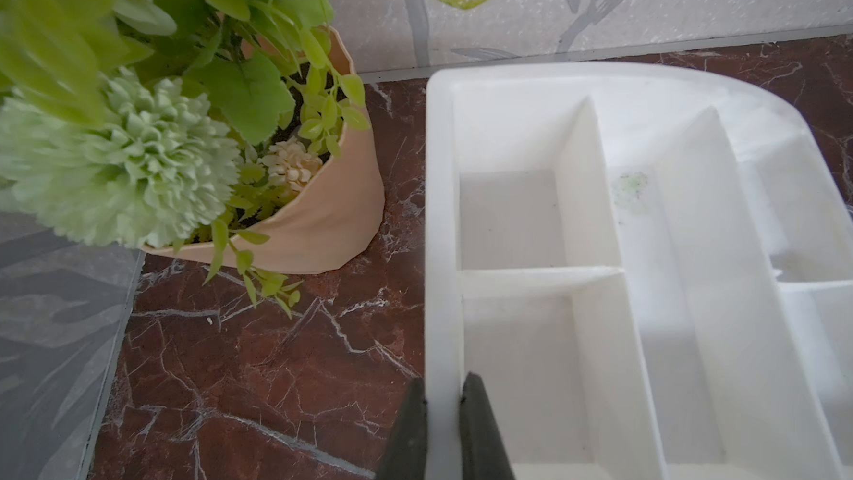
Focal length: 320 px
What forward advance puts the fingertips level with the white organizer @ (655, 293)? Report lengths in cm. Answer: approx. 6.2 cm
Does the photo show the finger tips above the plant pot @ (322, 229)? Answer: no
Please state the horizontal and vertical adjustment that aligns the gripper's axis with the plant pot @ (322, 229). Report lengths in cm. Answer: 9.5 cm left / 3.5 cm down
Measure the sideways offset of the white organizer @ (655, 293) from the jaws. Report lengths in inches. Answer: 4.0 in right
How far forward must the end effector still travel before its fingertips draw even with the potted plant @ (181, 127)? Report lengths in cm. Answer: approx. 4.9 cm
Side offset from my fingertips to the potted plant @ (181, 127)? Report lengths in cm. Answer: 9.2 cm left
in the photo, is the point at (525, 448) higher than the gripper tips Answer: no
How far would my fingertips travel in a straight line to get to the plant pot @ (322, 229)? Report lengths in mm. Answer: approx. 182 mm
